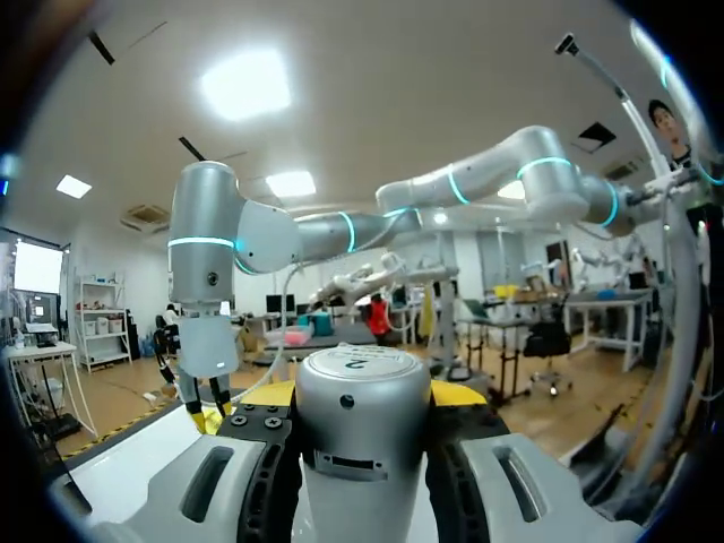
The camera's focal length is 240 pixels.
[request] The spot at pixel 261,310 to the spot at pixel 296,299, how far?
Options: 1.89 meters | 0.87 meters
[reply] 0.87 meters
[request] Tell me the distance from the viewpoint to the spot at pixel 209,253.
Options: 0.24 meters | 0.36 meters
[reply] 0.24 meters
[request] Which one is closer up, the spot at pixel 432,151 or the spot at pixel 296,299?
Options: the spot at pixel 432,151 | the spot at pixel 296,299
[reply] the spot at pixel 432,151
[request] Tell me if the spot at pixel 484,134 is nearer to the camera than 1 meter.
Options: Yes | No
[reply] No
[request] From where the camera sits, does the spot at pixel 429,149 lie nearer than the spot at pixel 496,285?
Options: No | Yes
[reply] Yes
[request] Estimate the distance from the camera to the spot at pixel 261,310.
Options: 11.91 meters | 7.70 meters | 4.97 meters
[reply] 4.97 meters
